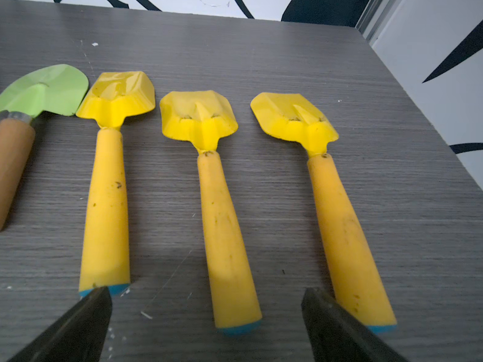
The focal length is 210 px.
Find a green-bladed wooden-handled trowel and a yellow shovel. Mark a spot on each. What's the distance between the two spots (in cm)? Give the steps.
Green-bladed wooden-handled trowel: pixel (51, 90), depth ≈ 18.6 cm
Yellow shovel: pixel (289, 118), depth ≈ 17.3 cm
Difference in the image plane ≈ 21.3 cm
Depth difference = 18.6 − 17.3 = 1.3 cm
Total distance = √(difference in the image plane² + depth difference²) = √(21.3² + 1.3²) = 21.3 cm
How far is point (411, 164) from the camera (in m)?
0.198
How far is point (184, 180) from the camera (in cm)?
16.9
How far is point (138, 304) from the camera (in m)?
0.123
